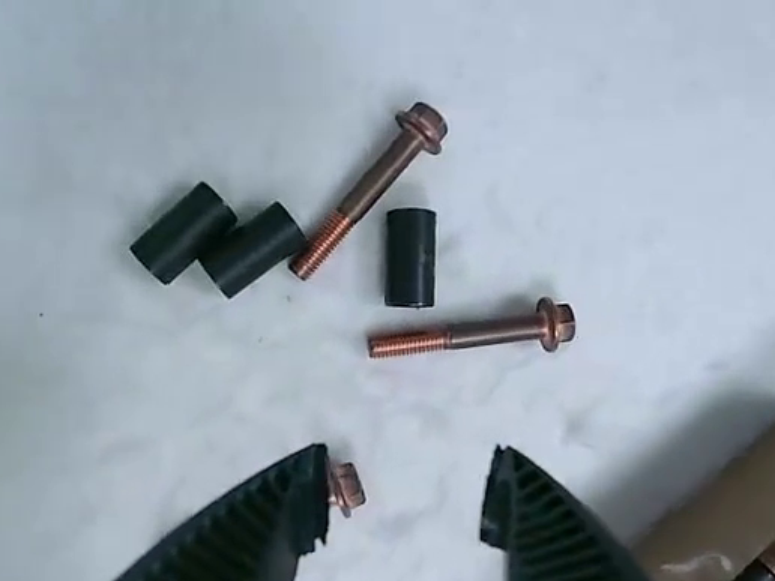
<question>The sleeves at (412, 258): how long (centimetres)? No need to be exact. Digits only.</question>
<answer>3</answer>
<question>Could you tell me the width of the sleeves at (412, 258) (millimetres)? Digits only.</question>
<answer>17</answer>
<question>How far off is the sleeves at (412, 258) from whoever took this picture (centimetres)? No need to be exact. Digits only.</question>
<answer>23</answer>
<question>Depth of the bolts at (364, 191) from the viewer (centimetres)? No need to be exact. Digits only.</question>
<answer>23</answer>
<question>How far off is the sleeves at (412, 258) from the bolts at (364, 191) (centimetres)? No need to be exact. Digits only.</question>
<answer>3</answer>
